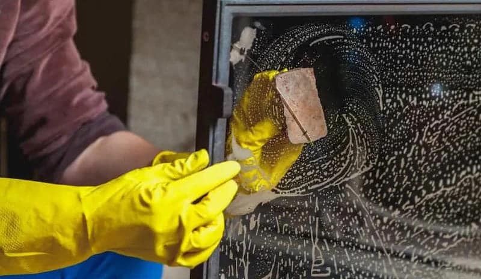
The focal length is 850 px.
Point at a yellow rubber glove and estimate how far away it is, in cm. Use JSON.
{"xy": [261, 136], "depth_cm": 116.7}
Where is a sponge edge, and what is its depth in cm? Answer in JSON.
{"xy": [301, 105], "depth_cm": 115.6}
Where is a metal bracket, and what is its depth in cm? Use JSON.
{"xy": [222, 101], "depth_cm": 108.0}
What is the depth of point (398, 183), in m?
1.295
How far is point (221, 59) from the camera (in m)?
1.082
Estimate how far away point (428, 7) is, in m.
1.192
